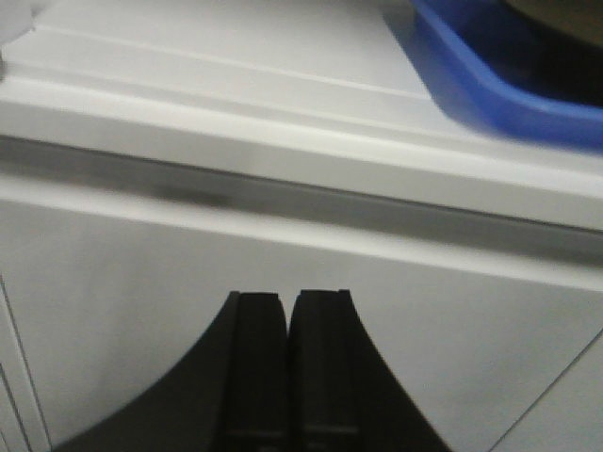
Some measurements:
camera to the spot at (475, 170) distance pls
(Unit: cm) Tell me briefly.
It's 24.8 cm away.
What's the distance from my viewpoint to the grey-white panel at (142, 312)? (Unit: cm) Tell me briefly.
It's about 30.9 cm away.
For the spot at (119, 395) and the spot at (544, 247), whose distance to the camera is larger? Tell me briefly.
The spot at (119, 395) is further.
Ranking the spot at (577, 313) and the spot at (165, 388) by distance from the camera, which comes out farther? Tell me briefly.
The more distant is the spot at (577, 313).
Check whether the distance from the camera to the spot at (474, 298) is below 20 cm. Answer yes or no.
no
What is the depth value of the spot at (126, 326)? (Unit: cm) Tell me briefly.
The spot at (126, 326) sits about 31.9 cm away.
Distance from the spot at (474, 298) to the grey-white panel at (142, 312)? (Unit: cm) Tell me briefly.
Estimated: 21.5 cm.
